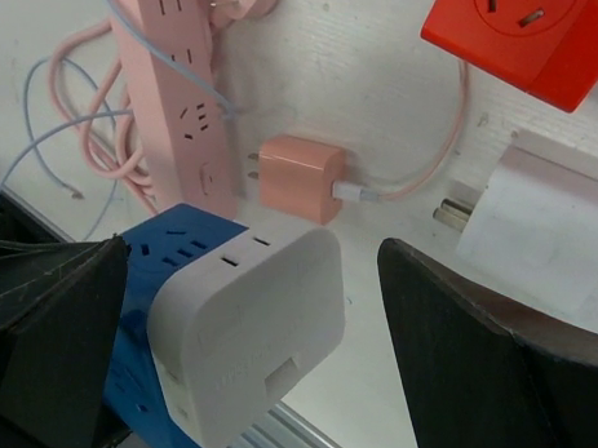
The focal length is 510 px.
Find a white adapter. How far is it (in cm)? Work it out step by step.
Pixel: (242, 323)
Edge pixels: (164, 394), (335, 239)
Size in the image = sqrt((335 - 164)^2 + (394 - 239)^2) = 231 px
Actual size: about 6.8 cm
Distance from the camera = focal length * actual size / size in the image = 510 * 6.8 / 231 = 15.0 cm
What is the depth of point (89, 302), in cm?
11.5
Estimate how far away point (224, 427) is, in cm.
14.3
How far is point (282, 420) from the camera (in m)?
0.40
